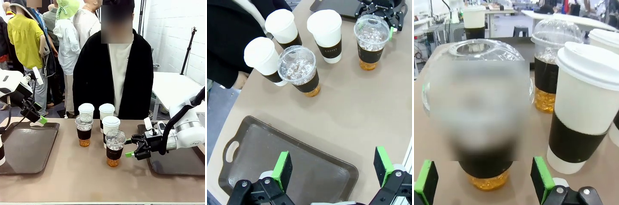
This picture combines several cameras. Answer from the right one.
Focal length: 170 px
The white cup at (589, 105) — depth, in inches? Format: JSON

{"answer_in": 5.9}

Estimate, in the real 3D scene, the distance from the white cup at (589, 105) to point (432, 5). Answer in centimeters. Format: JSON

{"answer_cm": 259.5}

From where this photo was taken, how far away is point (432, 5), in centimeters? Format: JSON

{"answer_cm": 195.7}

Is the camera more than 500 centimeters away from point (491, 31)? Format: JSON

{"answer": false}

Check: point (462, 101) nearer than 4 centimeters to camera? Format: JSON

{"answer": false}

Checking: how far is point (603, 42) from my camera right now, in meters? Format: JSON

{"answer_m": 0.270}

